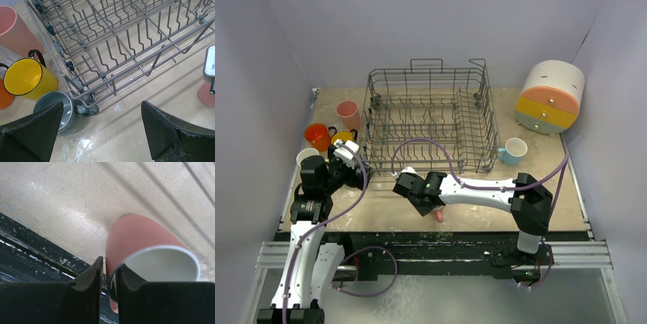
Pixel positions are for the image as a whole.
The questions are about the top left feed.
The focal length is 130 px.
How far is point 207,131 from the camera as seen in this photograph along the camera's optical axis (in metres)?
0.067

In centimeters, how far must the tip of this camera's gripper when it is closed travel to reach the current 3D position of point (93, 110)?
12.3

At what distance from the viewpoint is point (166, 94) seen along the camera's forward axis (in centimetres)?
32.9

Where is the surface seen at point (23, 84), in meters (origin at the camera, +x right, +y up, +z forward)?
(-0.220, -0.004, 0.331)

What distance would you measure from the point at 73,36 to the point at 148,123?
0.370 m

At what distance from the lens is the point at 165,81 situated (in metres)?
0.341

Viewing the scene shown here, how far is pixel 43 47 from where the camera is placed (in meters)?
0.407

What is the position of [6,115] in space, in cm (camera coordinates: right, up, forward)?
(-27.2, -8.9, 34.3)

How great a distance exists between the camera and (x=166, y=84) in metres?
0.337

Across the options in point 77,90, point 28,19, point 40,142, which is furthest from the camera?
point 28,19

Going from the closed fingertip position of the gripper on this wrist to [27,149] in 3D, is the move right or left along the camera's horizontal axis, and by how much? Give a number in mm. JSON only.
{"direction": "left", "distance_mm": 44}

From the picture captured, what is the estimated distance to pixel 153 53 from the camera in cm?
19.8

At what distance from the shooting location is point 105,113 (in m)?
0.326

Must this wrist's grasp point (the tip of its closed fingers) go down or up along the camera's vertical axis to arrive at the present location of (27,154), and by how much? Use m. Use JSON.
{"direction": "down", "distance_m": 0.021}

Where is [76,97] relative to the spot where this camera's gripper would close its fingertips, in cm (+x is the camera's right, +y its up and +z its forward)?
(-3.6, 0.4, 2.8)

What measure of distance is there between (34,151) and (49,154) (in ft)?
0.087

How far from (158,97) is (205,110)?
0.369 ft

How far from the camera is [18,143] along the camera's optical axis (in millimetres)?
74

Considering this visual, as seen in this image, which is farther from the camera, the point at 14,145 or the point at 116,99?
the point at 116,99

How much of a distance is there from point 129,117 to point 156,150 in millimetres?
218

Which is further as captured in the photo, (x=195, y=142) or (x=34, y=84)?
(x=34, y=84)

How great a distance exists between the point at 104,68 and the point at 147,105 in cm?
25.1

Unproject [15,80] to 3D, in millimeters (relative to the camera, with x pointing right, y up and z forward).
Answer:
(-223, 4, 307)

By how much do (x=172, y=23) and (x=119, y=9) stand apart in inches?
6.76

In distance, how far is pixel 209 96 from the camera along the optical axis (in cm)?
29.1

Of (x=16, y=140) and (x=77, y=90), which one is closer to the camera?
(x=16, y=140)

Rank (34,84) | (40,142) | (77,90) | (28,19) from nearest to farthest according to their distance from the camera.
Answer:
1. (40,142)
2. (77,90)
3. (34,84)
4. (28,19)
